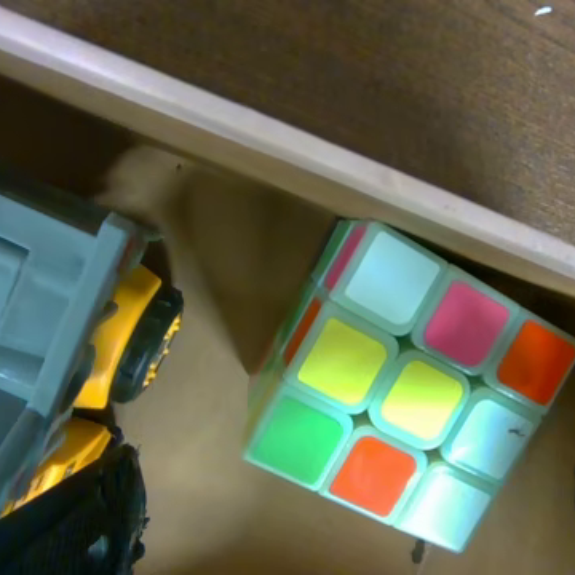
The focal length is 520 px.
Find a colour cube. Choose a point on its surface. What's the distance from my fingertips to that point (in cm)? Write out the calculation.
Where the fingertips would meet: at (344, 476), depth ≈ 9.5 cm
Colour cube: at (416, 369), depth ≈ 11.3 cm
Ahead = object depth - fingertip depth = 11.3 - 9.5 = 1.8 cm
Right of the fingertips ≈ 1.6 cm
Down from the fingertips ≈ -1.7 cm
Total distance = √(ahead² + right² + down²) = √(1.8² + 1.6² + (-1.7)²) = 2.9 cm
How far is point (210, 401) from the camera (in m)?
0.16
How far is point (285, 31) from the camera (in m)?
0.15
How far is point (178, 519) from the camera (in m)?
0.17
